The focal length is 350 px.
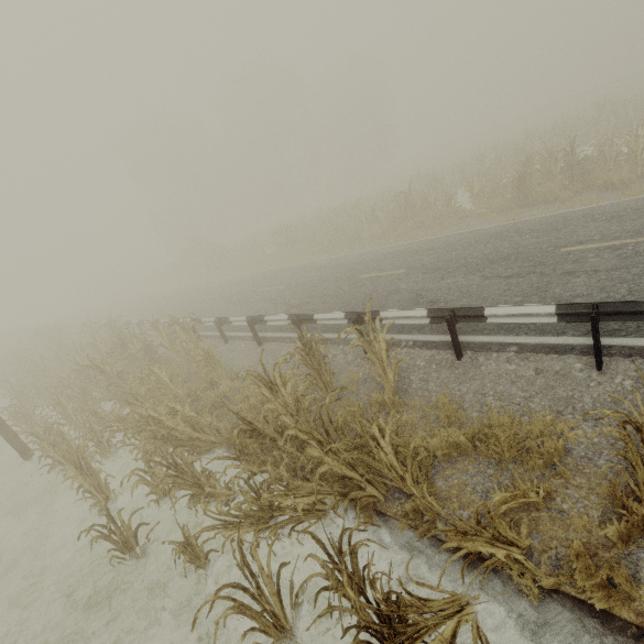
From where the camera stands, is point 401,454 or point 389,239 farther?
point 389,239

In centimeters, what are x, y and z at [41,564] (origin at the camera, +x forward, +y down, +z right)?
(687, 480, -558)

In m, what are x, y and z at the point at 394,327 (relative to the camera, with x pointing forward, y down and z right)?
(8.15, 0.11, 1.66)

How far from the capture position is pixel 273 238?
2519cm

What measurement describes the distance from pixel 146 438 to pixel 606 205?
1303 cm

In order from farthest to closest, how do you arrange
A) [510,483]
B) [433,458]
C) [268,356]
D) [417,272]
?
1. [417,272]
2. [268,356]
3. [433,458]
4. [510,483]

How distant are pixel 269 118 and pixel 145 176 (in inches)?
647

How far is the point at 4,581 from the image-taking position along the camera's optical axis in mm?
6779

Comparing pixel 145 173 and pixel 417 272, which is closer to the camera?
pixel 417 272

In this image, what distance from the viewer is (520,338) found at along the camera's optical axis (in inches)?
241

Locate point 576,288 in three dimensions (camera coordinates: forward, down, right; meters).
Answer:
(6.68, -0.62, 4.71)

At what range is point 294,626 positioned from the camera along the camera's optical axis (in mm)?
3906

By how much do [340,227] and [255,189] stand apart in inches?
1256

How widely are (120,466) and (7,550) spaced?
257 centimetres

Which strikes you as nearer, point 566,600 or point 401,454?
point 566,600

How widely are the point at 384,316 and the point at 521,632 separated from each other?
16.4 ft

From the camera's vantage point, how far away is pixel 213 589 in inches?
201

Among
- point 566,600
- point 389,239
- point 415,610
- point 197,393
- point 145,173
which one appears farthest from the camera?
point 145,173
